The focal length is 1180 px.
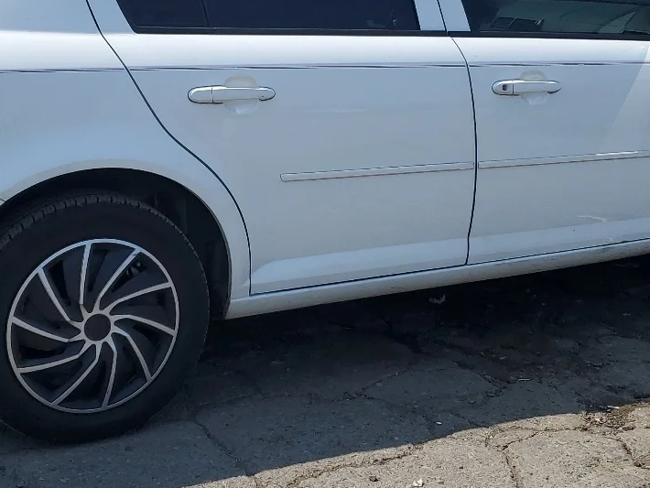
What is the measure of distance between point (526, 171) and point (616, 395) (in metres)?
0.81

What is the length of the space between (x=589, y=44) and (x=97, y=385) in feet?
6.98

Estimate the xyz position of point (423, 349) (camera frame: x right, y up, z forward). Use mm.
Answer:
(360, -386, 4396)

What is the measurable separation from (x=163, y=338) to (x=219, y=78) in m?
0.80

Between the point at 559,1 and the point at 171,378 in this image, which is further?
the point at 559,1

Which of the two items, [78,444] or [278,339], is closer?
[78,444]

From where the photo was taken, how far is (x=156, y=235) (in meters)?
3.45

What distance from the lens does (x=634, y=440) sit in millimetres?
3708

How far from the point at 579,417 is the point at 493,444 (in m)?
0.37

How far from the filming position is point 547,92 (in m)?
4.10

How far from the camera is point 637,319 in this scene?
4788 mm

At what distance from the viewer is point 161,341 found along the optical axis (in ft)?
11.7

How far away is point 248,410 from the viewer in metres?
3.84

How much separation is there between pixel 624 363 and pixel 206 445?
1.62m

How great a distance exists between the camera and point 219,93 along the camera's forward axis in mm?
3493

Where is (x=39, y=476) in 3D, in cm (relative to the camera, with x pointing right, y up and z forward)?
(-81, -66, 333)

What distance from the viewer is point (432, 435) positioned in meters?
3.70

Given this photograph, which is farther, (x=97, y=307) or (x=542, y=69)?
(x=542, y=69)

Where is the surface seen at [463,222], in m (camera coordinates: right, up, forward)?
(0.47, 0.08, 4.04)

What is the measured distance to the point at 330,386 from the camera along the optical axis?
404 centimetres

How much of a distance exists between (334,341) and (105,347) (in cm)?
121
